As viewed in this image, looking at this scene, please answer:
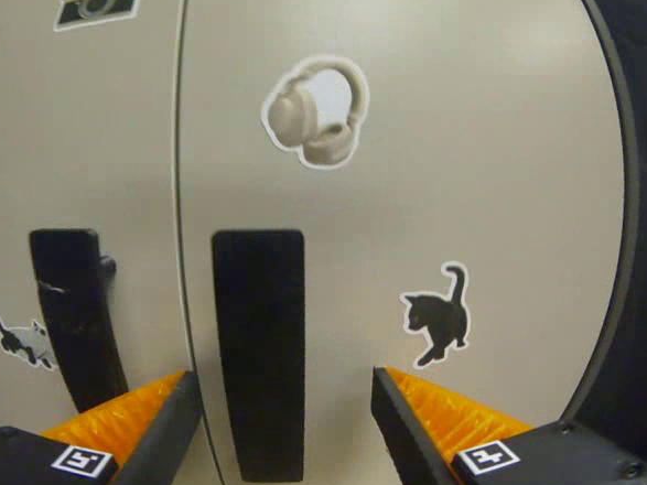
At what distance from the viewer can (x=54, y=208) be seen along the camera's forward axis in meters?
0.130

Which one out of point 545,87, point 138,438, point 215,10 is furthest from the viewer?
point 545,87

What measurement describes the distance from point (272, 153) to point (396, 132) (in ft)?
0.178

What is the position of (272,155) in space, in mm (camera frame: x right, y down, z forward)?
(-20, -40, 139)

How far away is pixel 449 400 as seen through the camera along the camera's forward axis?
0.372ft

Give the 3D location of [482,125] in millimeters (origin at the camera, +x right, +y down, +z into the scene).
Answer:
(78, -61, 148)

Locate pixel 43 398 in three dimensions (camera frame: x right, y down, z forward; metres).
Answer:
(-0.167, 0.116, 0.146)

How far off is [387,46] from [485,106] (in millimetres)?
57

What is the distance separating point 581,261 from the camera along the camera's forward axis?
172mm

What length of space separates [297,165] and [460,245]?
8.6 centimetres

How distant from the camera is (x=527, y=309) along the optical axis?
17.1 centimetres

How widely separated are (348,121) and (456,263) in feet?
0.291

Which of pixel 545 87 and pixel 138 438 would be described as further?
pixel 545 87

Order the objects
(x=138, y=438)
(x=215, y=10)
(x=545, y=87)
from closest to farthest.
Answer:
(x=138, y=438), (x=215, y=10), (x=545, y=87)

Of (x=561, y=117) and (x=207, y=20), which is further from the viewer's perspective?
(x=561, y=117)

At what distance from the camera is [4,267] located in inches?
5.12

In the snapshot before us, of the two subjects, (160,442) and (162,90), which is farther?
(162,90)

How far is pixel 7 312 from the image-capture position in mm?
134

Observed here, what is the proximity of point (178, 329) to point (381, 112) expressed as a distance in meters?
0.142

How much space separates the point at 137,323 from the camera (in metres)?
0.144

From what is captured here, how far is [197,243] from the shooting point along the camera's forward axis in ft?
0.465

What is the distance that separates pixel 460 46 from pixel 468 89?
0.087 feet

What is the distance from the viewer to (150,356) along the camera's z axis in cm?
14.8
